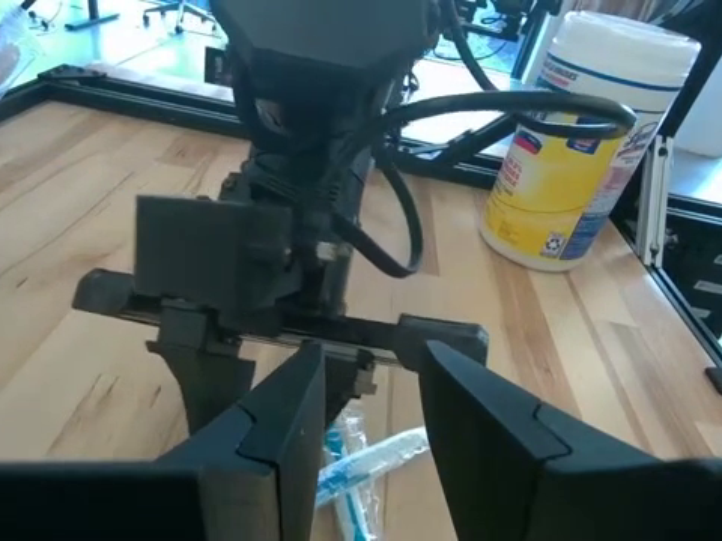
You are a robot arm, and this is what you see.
camera-to-spot at pixel column 620, row 433 distance (millimeters):
327
true distance the spot at pixel column 620, row 433 to the spot at pixel column 349, row 408 (millimeters):
182
the spot at pixel column 346, row 329 or the spot at pixel column 718, row 347 nearer camera:
spot at pixel column 346, row 329
the spot at pixel column 151, row 105 depth from viewpoint (millimeters):
589
line length the spot at pixel column 348, row 296 to the spot at pixel column 718, row 347 (millimeters):
320
deeper of the spot at pixel column 348, row 296 and the spot at pixel column 349, row 408:
spot at pixel column 348, row 296
the spot at pixel column 618, row 262 range from camera (millimeters):
527
